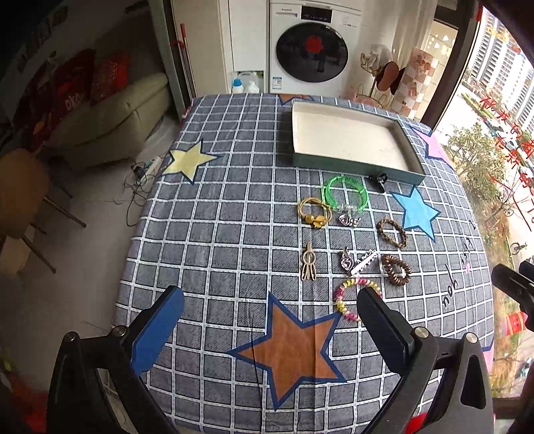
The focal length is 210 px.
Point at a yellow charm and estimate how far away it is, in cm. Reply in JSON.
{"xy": [315, 213], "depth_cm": 32.2}
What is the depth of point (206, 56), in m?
0.806
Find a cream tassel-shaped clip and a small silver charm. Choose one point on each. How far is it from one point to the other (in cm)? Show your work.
Cream tassel-shaped clip: at (308, 261), depth ≈ 28.3 cm
Small silver charm: at (348, 220), depth ≈ 31.0 cm
Difference across the image ≈ 9.3 cm
Depth difference = 31.0 - 28.3 = 2.7 cm
Distance = √(difference across the image² + depth difference²) = √(9.3² + 2.7²) = 9.7 cm
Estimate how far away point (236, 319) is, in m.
0.248
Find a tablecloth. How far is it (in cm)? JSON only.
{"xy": [217, 234], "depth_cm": 30.4}
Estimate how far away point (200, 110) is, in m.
0.465
